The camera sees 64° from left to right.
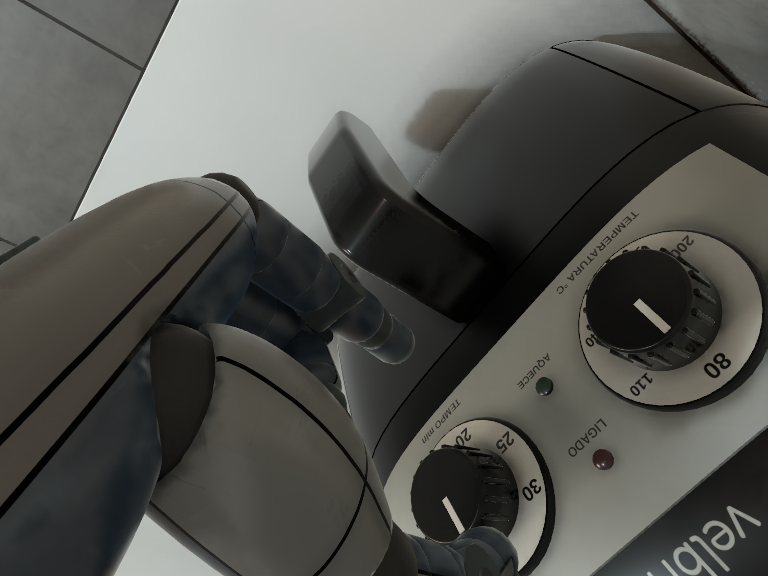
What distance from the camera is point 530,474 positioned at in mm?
231

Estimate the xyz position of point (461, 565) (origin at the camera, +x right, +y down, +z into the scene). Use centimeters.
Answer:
(1.5, 5.4, 11.9)

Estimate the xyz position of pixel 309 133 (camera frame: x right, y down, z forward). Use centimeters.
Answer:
(-5.0, -10.4, 41.2)

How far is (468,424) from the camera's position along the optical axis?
0.258m

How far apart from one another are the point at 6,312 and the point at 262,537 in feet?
0.140

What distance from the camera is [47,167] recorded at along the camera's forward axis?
1.280 metres

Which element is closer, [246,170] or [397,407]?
[397,407]

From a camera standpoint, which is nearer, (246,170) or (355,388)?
(355,388)

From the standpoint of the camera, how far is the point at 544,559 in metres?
0.223

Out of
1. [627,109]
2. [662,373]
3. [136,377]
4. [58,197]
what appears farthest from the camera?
[58,197]

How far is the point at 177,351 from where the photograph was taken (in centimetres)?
8.1

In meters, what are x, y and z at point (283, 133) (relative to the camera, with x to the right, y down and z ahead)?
(-0.067, -0.103, 0.410)

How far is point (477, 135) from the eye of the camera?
1.211ft

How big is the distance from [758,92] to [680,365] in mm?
329

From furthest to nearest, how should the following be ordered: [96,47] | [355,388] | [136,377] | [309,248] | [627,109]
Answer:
[96,47]
[355,388]
[627,109]
[309,248]
[136,377]

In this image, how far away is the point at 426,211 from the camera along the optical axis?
0.881 feet

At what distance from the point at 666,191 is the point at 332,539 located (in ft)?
0.657

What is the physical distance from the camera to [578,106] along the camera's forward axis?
303 mm

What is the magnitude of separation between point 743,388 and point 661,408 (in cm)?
2.5

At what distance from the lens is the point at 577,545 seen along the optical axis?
217mm

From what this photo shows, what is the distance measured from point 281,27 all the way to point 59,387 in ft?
1.172

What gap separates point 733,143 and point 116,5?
3.987 feet
